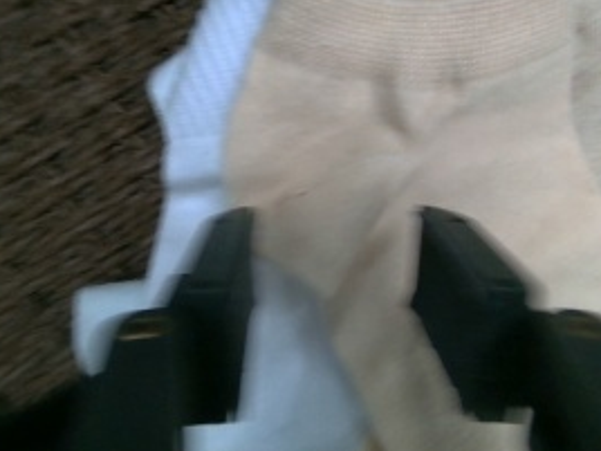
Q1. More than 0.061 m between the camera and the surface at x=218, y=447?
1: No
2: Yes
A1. 2

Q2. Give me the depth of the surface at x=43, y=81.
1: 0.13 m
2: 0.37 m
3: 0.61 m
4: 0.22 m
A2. 1

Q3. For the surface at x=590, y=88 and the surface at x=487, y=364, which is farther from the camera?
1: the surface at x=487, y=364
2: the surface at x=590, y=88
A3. 2

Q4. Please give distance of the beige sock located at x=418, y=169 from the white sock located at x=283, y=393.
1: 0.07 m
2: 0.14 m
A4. 1

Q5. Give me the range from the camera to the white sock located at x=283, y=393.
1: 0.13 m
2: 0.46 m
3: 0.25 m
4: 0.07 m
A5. 1

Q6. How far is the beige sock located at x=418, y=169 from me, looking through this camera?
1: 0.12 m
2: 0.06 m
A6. 1

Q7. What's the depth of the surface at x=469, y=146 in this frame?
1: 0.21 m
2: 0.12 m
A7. 2

